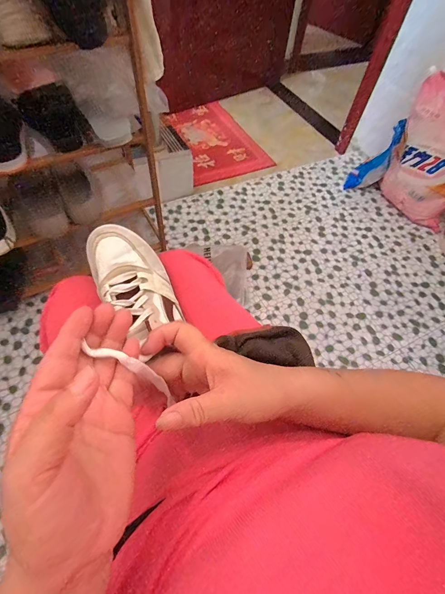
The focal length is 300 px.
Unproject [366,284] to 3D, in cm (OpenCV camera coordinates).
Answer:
(51.3, -4.4, 107.7)

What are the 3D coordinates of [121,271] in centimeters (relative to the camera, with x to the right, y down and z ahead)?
(-13.3, -3.3, 39.8)

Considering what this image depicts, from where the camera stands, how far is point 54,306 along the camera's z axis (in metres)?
0.429

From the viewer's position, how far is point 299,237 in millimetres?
1187

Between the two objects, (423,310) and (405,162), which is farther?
(405,162)

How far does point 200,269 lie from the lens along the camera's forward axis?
53.8 cm

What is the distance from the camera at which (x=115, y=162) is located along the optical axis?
86.2 centimetres

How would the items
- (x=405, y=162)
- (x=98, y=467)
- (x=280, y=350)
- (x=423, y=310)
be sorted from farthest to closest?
(x=405, y=162), (x=423, y=310), (x=280, y=350), (x=98, y=467)

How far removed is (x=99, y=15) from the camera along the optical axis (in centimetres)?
55.4

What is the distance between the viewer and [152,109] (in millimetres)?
694

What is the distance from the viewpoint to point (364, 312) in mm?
1017

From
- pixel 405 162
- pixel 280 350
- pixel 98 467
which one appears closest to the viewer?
pixel 98 467

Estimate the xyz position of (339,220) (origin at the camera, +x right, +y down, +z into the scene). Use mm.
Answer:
(489, -319, 1262)

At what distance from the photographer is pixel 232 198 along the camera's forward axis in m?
1.283

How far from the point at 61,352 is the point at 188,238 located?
96.5 cm

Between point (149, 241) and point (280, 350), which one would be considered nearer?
point (280, 350)

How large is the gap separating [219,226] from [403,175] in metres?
0.819

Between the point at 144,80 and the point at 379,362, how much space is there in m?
0.956

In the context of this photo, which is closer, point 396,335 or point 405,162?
point 396,335

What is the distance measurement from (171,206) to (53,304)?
896mm

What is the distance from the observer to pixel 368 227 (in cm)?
126.3

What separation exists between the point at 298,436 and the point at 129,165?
0.893 meters

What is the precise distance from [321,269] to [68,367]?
3.335 ft
